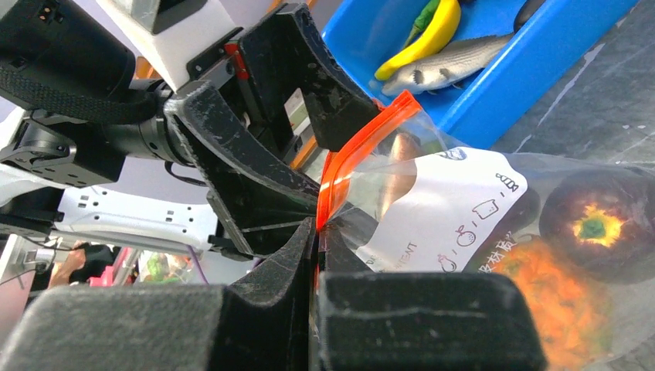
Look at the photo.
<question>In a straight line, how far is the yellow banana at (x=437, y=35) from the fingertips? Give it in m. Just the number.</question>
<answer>0.42</answer>
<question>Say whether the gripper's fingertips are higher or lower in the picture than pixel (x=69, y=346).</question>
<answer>higher</answer>
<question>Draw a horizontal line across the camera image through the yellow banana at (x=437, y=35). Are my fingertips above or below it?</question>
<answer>below</answer>
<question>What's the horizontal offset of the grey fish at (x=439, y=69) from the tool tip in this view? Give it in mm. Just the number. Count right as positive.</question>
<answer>141</answer>
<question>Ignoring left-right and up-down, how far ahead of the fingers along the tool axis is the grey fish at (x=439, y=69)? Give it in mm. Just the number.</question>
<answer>308</answer>
